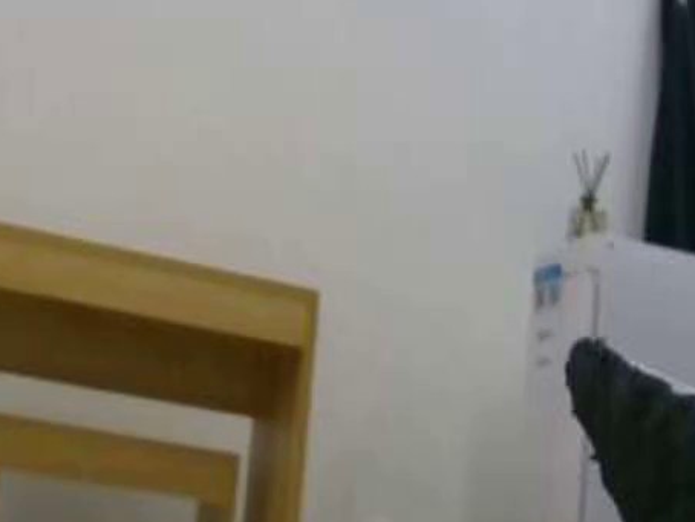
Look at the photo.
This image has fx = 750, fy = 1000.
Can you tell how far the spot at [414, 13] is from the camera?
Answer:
262 cm
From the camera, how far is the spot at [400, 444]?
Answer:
243 cm
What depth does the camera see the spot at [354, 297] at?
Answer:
242 cm
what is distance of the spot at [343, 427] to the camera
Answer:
236 cm
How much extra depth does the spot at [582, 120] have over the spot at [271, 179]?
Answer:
50 cm
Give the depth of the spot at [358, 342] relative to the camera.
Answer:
241 cm
